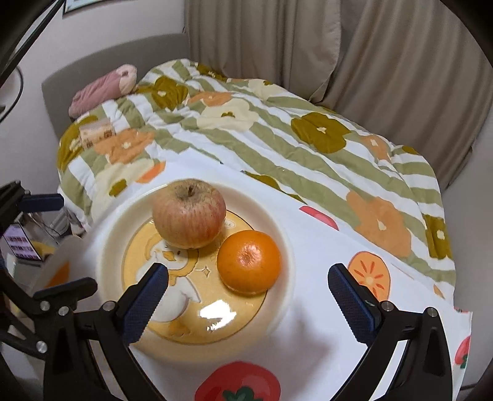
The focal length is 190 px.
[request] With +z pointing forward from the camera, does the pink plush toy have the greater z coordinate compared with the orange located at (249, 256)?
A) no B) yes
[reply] B
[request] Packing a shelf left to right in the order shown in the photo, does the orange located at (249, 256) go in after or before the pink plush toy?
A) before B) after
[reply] B
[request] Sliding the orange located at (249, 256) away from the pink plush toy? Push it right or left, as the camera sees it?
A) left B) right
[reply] B
